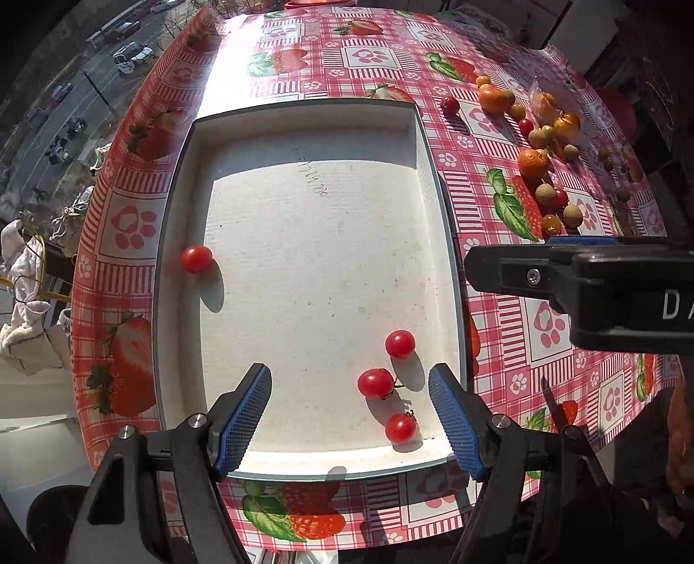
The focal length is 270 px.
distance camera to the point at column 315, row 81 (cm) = 23.5
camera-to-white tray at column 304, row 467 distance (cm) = 15.5
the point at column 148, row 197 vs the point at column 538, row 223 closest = point at column 148, row 197
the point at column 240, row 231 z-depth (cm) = 19.5
